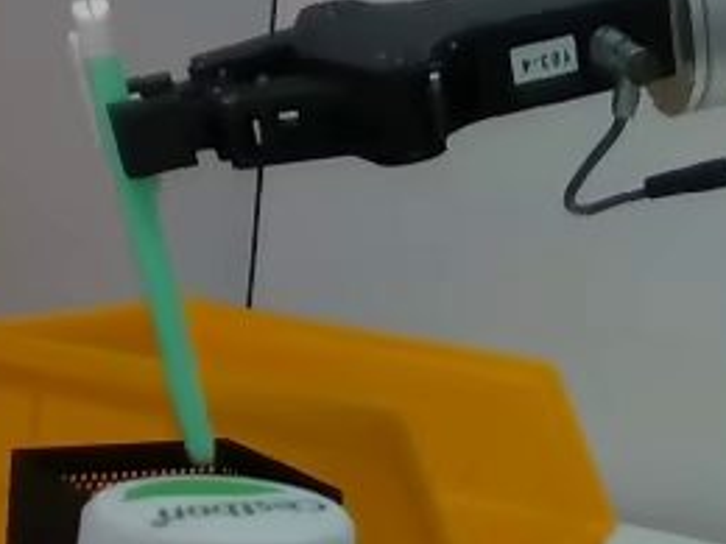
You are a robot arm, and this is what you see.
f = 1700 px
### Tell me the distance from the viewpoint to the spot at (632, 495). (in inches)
about 36.4 in

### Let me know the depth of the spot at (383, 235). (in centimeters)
about 95.7 cm

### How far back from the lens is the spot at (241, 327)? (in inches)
about 28.7 in

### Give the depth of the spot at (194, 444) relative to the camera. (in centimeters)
about 51.5 cm

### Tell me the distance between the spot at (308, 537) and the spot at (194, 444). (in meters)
about 0.327 m

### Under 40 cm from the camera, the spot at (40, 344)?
no

